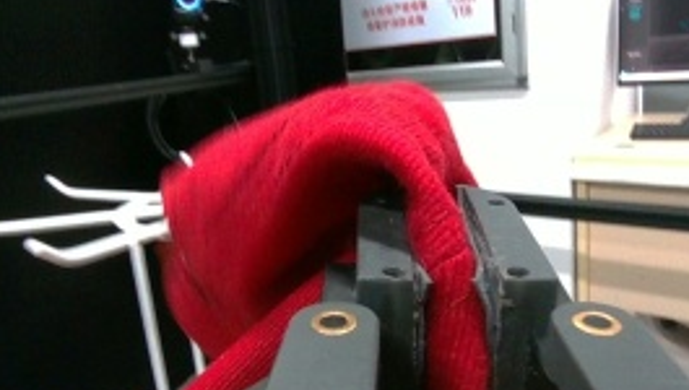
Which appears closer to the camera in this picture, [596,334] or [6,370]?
[596,334]

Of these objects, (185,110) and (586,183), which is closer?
(586,183)

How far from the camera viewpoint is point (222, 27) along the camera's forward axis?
1.533 metres

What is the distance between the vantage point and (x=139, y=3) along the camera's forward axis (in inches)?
54.13

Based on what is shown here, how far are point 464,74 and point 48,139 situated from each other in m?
1.006

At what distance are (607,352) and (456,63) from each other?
4.984 feet

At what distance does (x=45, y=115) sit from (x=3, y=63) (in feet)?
0.409

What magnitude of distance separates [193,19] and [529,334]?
1503 millimetres

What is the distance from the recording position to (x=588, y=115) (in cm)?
148.3

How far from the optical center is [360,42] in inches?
65.63

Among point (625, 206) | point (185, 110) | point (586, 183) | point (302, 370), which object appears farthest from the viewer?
point (185, 110)

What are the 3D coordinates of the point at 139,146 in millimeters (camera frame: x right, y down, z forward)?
(-496, -117, 1407)

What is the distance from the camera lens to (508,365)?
0.264ft

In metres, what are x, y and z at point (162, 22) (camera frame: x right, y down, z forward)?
(-0.445, -0.425, 1.421)

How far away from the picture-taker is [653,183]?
123.7cm

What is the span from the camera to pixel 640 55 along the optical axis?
159.3 centimetres

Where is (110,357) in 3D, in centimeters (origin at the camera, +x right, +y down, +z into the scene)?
(-55.7, 38.9, 138.4)

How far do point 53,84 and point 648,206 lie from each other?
4.041ft

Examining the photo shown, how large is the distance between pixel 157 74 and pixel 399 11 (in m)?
0.661

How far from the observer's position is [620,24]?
160.4 centimetres

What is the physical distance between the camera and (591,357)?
0.200 ft

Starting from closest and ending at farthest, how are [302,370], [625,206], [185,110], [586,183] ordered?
[302,370] < [625,206] < [586,183] < [185,110]
